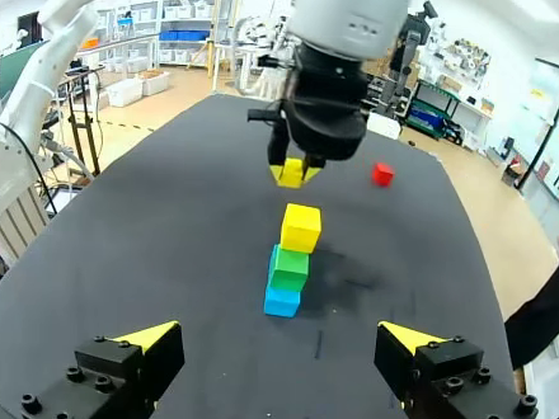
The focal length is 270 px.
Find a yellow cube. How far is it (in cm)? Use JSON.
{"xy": [301, 221], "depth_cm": 23.1}
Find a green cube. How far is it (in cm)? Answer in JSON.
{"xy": [287, 266], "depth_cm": 23.3}
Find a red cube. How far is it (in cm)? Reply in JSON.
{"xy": [384, 174], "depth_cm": 46.6}
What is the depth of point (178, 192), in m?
0.362
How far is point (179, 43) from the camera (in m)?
3.258
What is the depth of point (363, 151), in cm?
56.6
